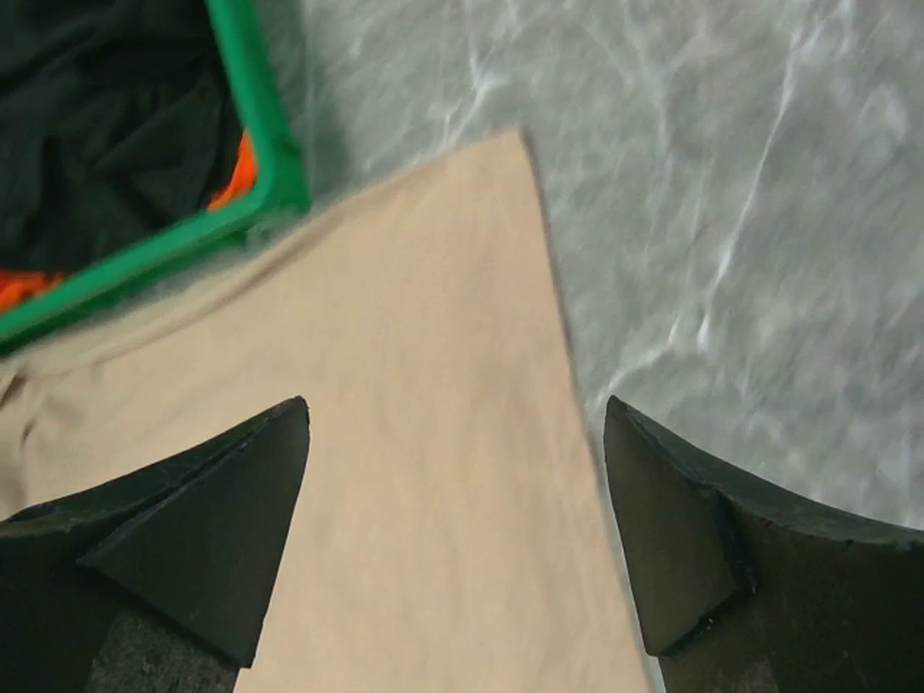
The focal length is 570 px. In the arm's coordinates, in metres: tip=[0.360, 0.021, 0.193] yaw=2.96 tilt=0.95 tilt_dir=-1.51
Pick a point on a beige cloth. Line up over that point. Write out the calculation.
Beige cloth: pixel (451, 563)
Going straight down, the gripper lands at: (571, 387)
Error right in the image ≈ -0.074 m
Error up in the image ≈ -0.108 m
Image right, in the arm's axes = (cos(yaw), sin(yaw)) = (cos(2.96), sin(2.96)) = (-0.984, 0.181)
Image up, in the arm's axes = (-sin(yaw), cos(yaw)) = (-0.181, -0.984)
Move = error right × image right + error up × image up = -0.074 × (-0.984, 0.181) + (-0.108) × (-0.181, -0.984) = (0.092, 0.093) m
Target = tip + move = (0.360, 0.021) + (0.092, 0.093) = (0.452, 0.114) m
Distance to move = √(0.092² + 0.093²) = 0.131 m
Lined up before moving (within 0.02 m)? 0.131 ≥ 0.02, so no
